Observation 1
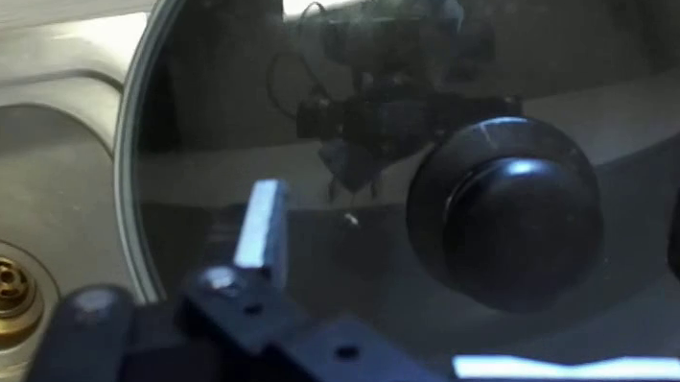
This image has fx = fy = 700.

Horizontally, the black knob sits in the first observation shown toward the right.
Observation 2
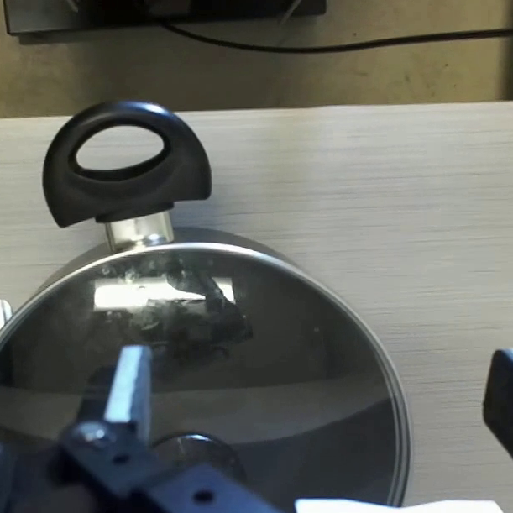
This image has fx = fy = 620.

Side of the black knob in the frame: left.
